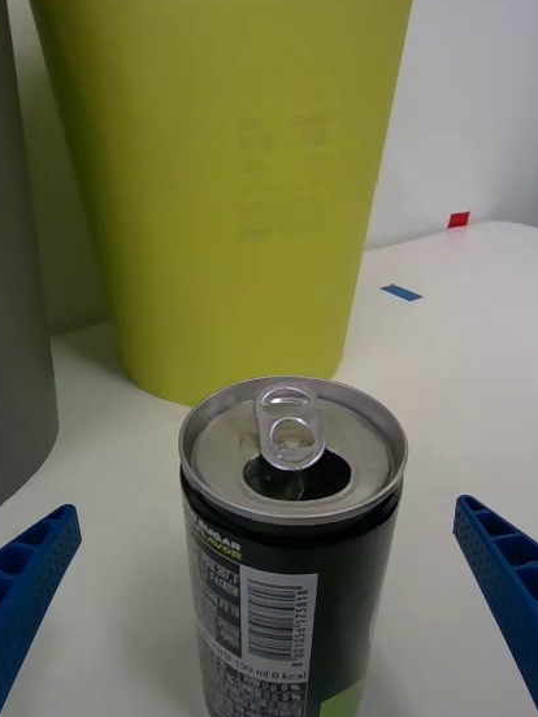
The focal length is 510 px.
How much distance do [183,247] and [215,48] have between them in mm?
86

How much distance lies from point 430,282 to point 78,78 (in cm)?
36.9

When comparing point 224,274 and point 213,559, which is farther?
point 224,274

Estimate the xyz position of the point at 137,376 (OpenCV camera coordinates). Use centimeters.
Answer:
(-8.4, 1.1, 32.6)

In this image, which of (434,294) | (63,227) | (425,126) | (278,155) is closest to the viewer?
(278,155)

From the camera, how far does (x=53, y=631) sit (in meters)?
0.182

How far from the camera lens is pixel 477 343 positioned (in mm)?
385

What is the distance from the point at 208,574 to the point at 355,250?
21.6 cm

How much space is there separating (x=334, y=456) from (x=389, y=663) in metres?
0.103

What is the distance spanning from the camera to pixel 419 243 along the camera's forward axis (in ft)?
2.022

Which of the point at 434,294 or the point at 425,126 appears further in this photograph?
the point at 425,126

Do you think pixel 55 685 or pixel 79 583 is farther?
pixel 79 583

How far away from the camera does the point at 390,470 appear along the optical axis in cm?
11.2

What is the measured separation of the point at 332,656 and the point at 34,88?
1.175 feet

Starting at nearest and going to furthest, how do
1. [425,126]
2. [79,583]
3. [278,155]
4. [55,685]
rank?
1. [55,685]
2. [79,583]
3. [278,155]
4. [425,126]

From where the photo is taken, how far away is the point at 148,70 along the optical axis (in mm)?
209

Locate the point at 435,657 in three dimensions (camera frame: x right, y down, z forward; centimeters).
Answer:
(5.8, 10.4, 17.4)

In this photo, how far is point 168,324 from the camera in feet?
0.924

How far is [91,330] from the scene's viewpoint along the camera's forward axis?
0.408 m

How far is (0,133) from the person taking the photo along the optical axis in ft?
0.635

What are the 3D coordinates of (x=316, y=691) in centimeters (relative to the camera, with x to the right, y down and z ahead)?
(1.2, 8.5, 12.7)

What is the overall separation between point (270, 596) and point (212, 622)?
2.6 cm

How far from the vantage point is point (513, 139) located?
25.17 inches
